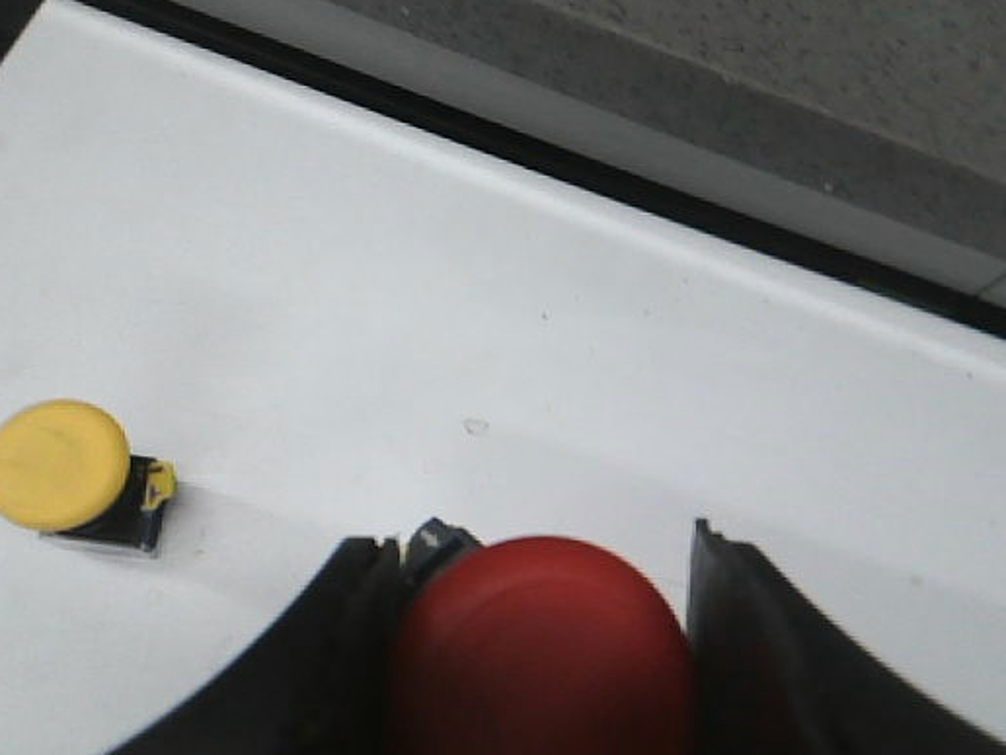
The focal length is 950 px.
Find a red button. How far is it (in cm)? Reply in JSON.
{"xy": [539, 730], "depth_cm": 10.3}
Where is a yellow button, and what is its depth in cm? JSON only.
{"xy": [65, 473], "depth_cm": 26.9}
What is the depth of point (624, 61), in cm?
33.1
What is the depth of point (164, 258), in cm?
37.1
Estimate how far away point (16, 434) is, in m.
0.271
